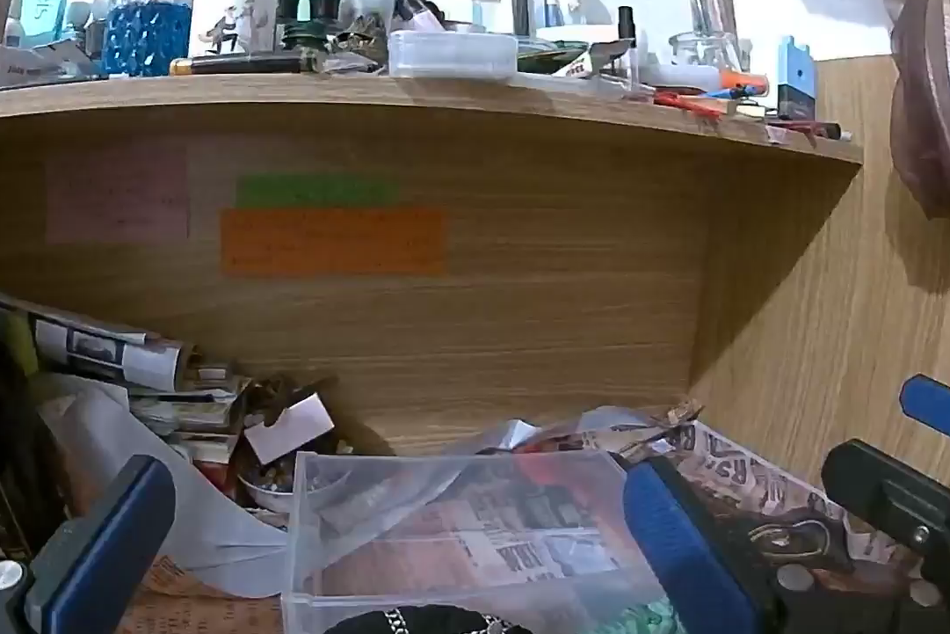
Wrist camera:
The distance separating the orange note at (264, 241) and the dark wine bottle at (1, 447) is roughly 291 millimeters.
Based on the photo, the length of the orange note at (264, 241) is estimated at 208 millimeters.
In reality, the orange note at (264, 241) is 60 millimeters wide.
